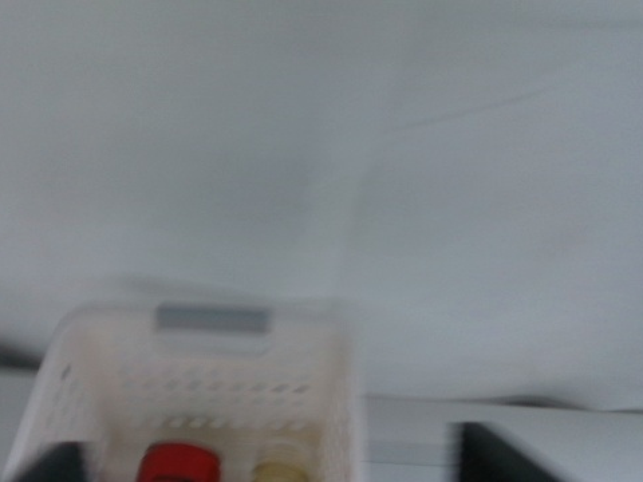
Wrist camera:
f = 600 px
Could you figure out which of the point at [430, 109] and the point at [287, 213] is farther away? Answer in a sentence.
That would be the point at [287, 213].
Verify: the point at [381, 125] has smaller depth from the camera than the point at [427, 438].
yes
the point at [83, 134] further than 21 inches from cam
no
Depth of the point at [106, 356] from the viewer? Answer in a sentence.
It's about 15.1 inches away.
